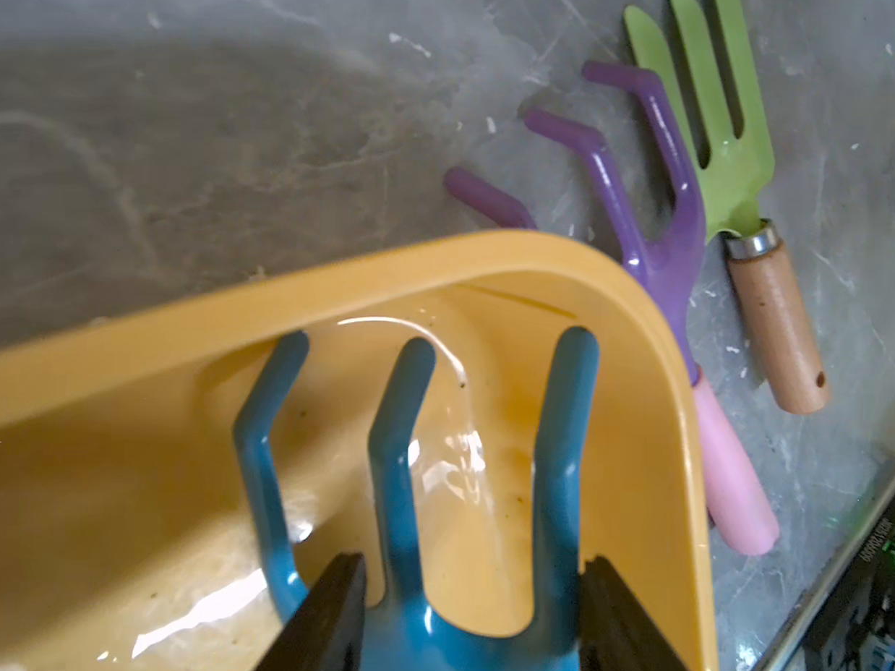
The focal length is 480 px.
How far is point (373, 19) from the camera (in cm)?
12.4
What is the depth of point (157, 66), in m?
0.101
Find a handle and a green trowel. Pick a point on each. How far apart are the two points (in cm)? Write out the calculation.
Handle: pixel (759, 259), depth ≈ 20.8 cm
Green trowel: pixel (740, 166), depth ≈ 20.9 cm
Difference in the image plane ≈ 3.9 cm
Depth difference = 20.9 - 20.8 = 0.1 cm
Total distance = sqrt(difference in the image plane^2 + depth difference^2) = sqrt(3.9^2 + 0.1^2) = 3.9 cm
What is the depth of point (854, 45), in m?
0.268
